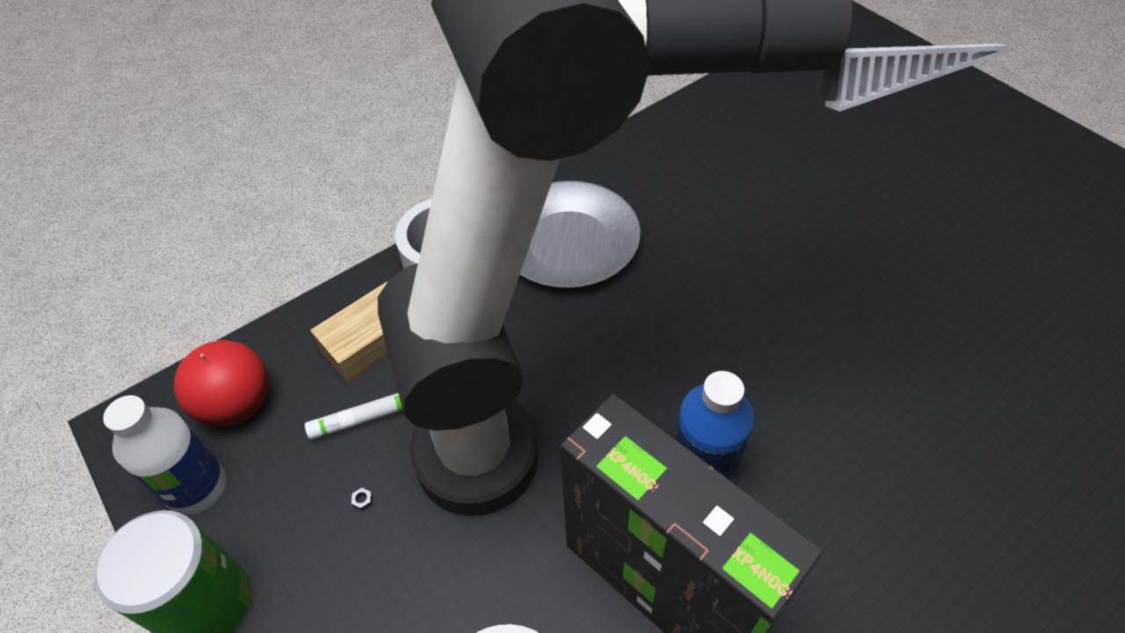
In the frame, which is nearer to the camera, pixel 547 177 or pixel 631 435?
pixel 547 177

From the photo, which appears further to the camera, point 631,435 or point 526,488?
point 526,488

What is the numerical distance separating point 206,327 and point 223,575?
4.268 ft

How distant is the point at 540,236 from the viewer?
0.868 m

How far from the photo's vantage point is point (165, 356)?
1.715 metres

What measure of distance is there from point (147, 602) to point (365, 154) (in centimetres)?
169.9

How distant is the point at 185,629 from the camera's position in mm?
576

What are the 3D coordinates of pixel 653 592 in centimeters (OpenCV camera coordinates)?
(6.6, 20.1, 56.9)

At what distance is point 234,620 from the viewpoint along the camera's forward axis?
2.024 feet

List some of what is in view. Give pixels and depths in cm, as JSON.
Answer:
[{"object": "marker", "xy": [353, 417], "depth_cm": 72.4}, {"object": "box", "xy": [675, 529], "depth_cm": 47.4}]

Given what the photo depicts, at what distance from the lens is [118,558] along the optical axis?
0.552m

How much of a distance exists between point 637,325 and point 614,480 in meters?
0.319

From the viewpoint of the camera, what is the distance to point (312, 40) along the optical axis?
2.412 m

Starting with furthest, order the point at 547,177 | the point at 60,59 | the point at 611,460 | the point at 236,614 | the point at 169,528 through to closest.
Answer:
1. the point at 60,59
2. the point at 236,614
3. the point at 169,528
4. the point at 611,460
5. the point at 547,177

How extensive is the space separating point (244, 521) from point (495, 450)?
235 millimetres

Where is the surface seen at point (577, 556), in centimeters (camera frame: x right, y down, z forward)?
(1.3, 20.1, 65.4)

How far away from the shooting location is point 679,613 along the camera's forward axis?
21.90 inches

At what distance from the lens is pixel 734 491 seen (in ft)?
1.601
